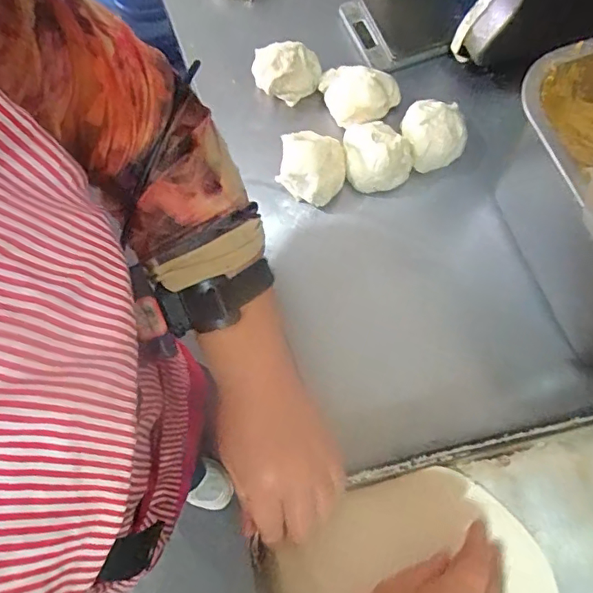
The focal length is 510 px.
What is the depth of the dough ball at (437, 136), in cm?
52.7
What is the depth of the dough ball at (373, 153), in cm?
52.0
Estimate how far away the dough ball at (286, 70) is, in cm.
56.0
